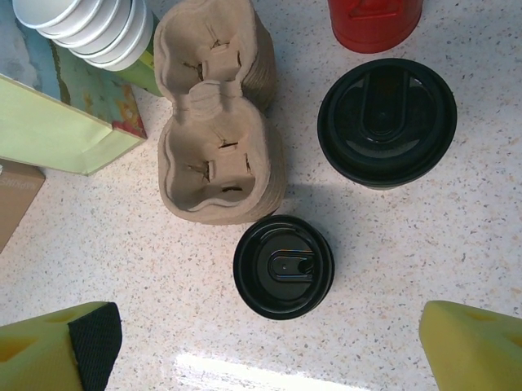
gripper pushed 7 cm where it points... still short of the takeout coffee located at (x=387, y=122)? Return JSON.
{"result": true}
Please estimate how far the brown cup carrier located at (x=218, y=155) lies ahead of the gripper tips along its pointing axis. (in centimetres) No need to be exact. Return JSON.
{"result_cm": 24}
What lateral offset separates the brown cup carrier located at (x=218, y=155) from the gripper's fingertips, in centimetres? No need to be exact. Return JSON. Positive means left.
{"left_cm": 5}
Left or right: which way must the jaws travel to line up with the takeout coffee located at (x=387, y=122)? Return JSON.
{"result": "right"}
